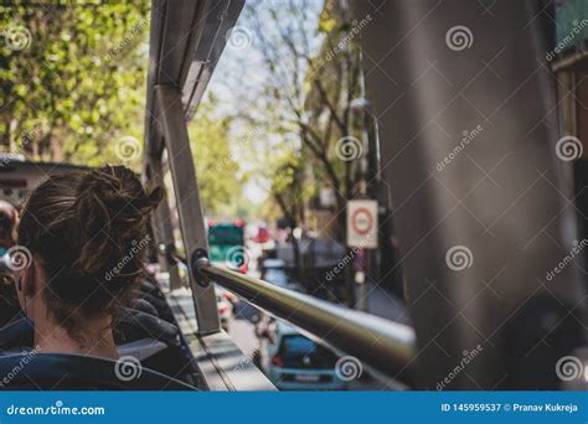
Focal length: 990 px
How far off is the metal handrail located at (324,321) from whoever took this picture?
183.8 cm
